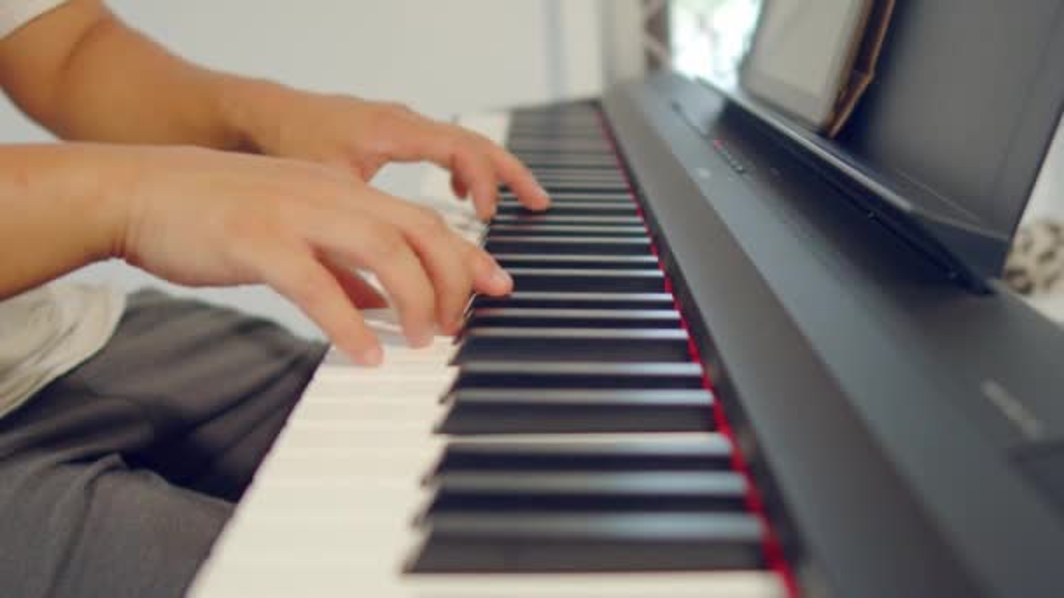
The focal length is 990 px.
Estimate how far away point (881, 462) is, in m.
0.254
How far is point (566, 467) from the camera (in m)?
0.288
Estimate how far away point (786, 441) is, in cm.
27.4
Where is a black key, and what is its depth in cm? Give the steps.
Location: (590, 544)
Edges: (419, 551), (758, 541)
Apparent size = sqrt((758 - 419)^2 + (551 - 541)^2) = 339 px
Real size: about 9.0 cm
Depth = focal length * real size / apparent size = 990 * 9.0 / 339 = 26.3 cm
